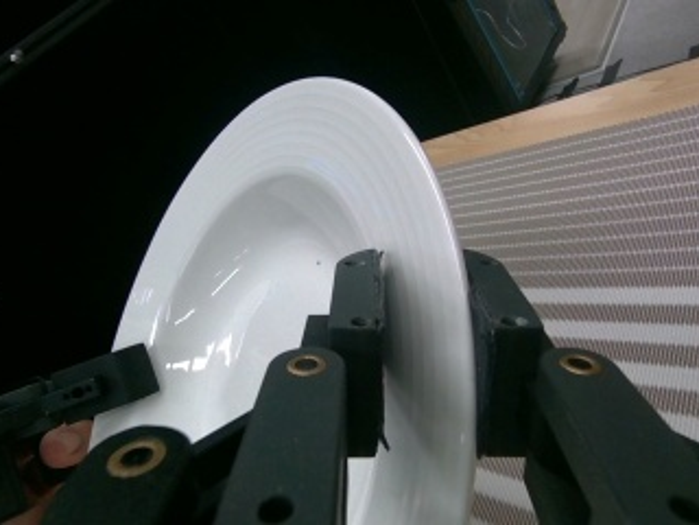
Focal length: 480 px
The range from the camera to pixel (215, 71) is 48.4 in.
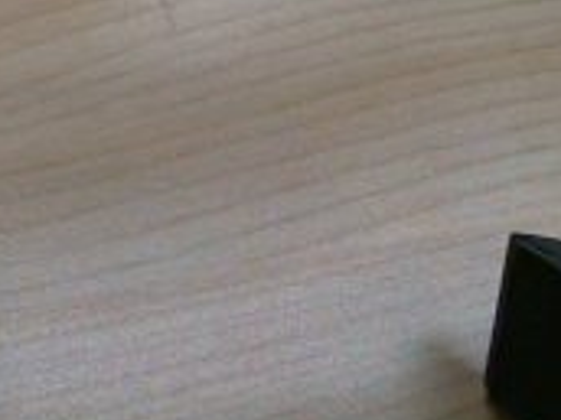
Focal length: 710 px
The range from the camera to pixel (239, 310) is 4.2 in.
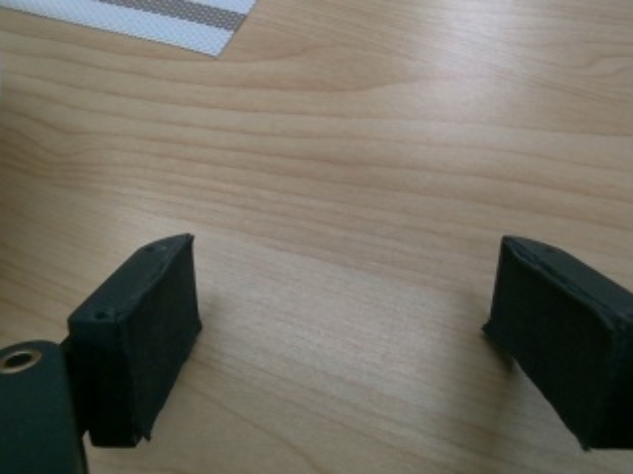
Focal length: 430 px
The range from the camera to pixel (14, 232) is 4.6 in.
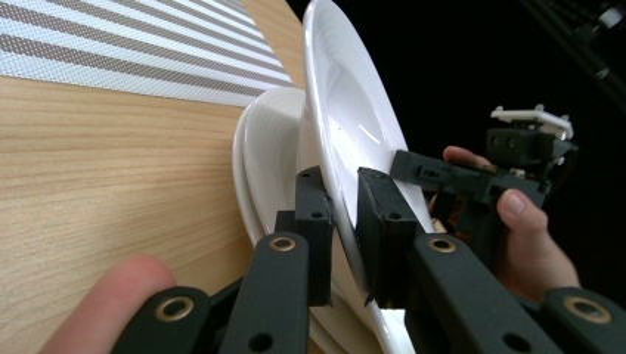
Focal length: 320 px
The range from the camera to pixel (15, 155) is 4.8 in.
